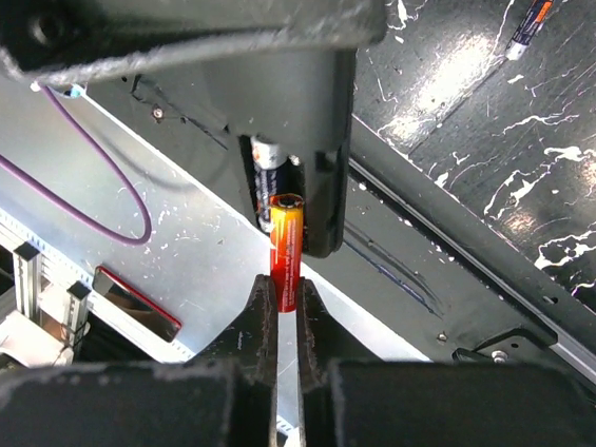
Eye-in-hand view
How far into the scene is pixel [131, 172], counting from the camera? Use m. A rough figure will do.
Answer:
around 0.47 metres
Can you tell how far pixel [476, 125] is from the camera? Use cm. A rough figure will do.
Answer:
around 29 centimetres
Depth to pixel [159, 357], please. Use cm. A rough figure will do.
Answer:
around 74 centimetres
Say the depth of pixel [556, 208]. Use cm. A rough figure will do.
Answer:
around 30 centimetres
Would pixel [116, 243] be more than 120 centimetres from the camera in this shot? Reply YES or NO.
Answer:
NO
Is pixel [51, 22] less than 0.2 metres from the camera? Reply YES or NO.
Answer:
YES
